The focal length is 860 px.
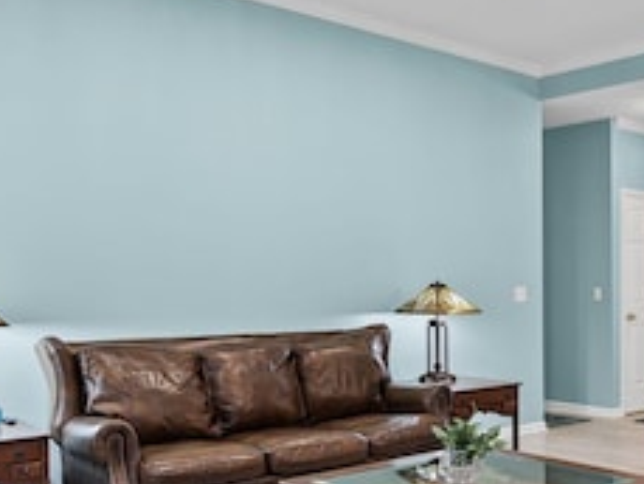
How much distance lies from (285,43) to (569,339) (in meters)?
3.88

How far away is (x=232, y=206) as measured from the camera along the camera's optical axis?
5.26 meters

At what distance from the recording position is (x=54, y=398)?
14.6 ft

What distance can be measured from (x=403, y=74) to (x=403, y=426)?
261cm

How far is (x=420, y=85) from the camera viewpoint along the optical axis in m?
6.12

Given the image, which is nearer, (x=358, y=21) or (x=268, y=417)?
(x=268, y=417)

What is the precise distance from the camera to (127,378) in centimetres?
438

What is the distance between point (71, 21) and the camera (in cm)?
481

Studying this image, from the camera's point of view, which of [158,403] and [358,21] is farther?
[358,21]

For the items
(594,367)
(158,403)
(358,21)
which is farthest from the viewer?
(594,367)

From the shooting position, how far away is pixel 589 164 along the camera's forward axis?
7.62 meters

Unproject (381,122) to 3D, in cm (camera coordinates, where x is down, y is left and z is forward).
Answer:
(-80, -43, 590)

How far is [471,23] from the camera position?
19.1 feet

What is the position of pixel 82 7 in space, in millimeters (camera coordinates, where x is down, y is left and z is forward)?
(-1189, 1163, 4843)

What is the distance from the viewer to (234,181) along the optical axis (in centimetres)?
528

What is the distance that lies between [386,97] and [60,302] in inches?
98.2

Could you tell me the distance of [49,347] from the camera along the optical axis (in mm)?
4434

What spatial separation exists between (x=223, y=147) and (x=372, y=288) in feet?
4.45

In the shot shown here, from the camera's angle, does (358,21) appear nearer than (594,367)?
Yes

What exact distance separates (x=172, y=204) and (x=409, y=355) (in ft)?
6.43

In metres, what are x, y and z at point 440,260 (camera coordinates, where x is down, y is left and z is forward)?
(0.13, -0.87, 6.14)

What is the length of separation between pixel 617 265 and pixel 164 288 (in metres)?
4.22

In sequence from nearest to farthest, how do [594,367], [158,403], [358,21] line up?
1. [158,403]
2. [358,21]
3. [594,367]
